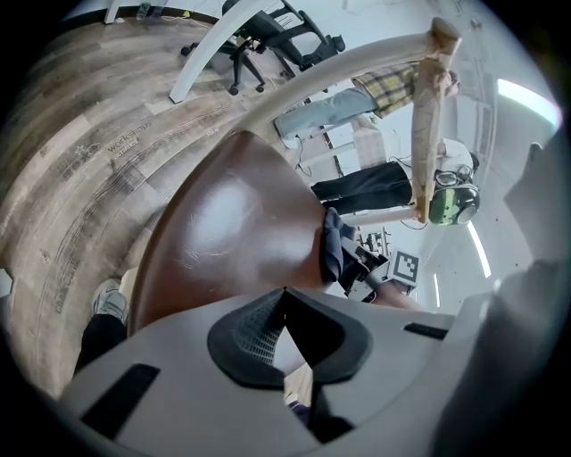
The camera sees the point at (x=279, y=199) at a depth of 178 mm.
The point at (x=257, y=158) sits 156 mm from the camera.
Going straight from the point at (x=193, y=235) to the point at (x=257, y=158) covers 115 mm.
